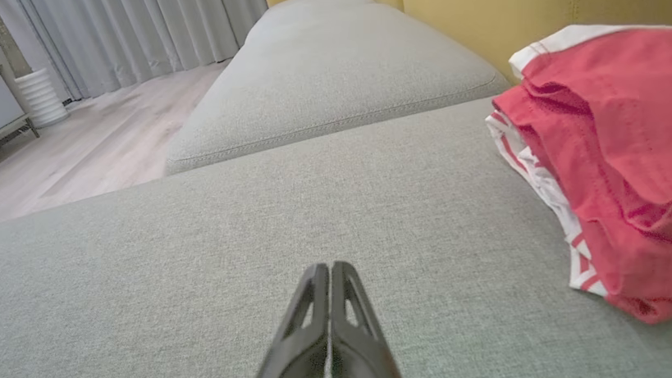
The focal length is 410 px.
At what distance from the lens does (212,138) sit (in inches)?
24.42

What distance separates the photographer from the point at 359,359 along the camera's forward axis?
69 mm

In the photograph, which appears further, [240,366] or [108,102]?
[108,102]

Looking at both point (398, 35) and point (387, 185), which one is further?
point (398, 35)

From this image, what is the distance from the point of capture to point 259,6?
343.4cm

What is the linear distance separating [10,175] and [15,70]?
49.29 inches

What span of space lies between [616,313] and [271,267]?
0.563 ft

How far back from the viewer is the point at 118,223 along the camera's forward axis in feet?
1.103

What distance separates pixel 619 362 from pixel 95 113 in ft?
11.066

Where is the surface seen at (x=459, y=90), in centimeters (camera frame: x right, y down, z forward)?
(17.2, -13.6, 59.4)

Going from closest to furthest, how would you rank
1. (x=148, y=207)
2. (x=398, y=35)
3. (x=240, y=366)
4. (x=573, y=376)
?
(x=573, y=376) < (x=240, y=366) < (x=148, y=207) < (x=398, y=35)

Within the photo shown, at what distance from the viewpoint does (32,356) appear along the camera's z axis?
0.213 metres

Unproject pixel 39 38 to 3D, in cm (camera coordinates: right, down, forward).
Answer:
(-241.9, -122.6, 335.6)

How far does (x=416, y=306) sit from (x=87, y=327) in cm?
18.9

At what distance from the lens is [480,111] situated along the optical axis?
0.398 m

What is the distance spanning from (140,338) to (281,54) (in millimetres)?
805

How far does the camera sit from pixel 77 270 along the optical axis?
0.279 m

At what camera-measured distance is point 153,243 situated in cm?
28.8

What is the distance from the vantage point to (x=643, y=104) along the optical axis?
17.6 centimetres

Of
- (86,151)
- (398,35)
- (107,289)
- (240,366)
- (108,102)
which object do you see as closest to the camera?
(240,366)

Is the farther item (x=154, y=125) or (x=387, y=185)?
(x=154, y=125)

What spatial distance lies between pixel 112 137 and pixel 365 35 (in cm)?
183.1

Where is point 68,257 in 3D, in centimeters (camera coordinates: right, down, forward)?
(-20.8, 5.3, 30.2)
